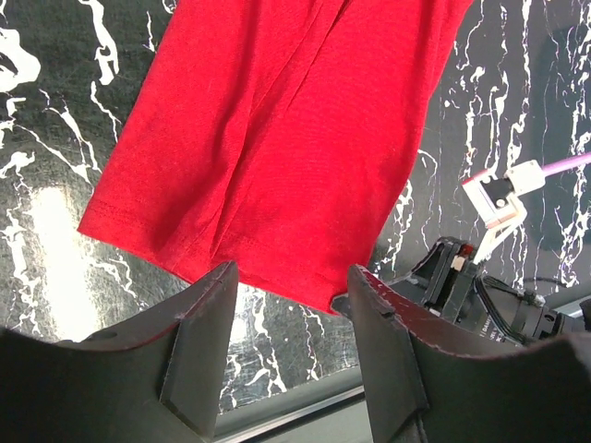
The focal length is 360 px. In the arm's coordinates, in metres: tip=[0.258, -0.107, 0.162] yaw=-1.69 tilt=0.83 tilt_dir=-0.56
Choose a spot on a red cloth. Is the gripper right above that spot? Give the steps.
Red cloth: at (263, 156)
Spot straight below the gripper: (219, 229)
Offset right in the picture ≈ 0.039 m
Offset up in the picture ≈ 0.055 m
Picture right, in the arm's axes = (cos(yaw), sin(yaw)) = (cos(-1.69), sin(-1.69)) = (-0.119, -0.993)
Picture up, in the arm's axes = (-sin(yaw), cos(yaw)) = (0.993, -0.119)
Move = offset right × picture right + offset up × picture up = 0.039 × (-0.119, -0.993) + 0.055 × (0.993, -0.119) = (0.050, -0.045) m
Goal = tip + move = (0.258, -0.107) + (0.050, -0.045) = (0.308, -0.152) m
Distance to move = √(0.050² + (-0.045)²) = 0.067 m
Lined up (within 0.02 m)? 0.067 ≥ 0.02, so no
